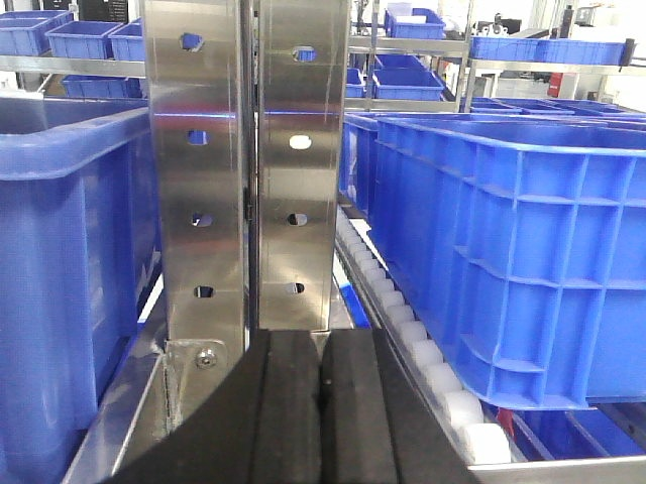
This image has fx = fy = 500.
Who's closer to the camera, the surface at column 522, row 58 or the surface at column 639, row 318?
surface at column 639, row 318
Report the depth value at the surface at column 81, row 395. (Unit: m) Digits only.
0.259
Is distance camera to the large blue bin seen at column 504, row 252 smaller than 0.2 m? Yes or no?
No.
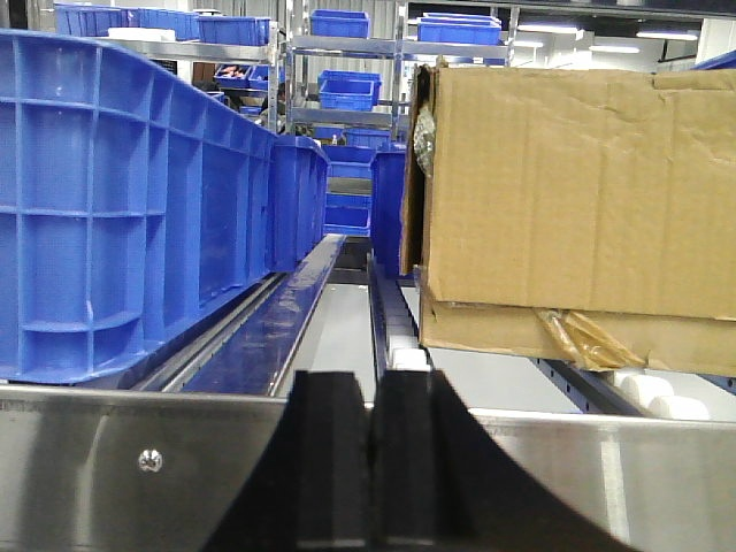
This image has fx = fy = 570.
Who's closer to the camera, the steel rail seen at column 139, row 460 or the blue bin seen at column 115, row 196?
steel rail
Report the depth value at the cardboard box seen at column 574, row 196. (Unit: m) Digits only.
0.367
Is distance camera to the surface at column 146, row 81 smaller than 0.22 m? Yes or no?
No.
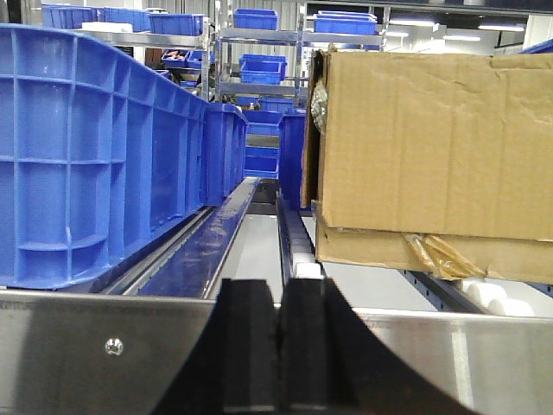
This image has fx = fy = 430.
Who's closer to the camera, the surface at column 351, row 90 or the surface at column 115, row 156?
surface at column 115, row 156
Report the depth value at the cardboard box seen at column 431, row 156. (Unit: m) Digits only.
0.368
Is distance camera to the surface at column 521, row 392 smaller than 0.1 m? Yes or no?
No.
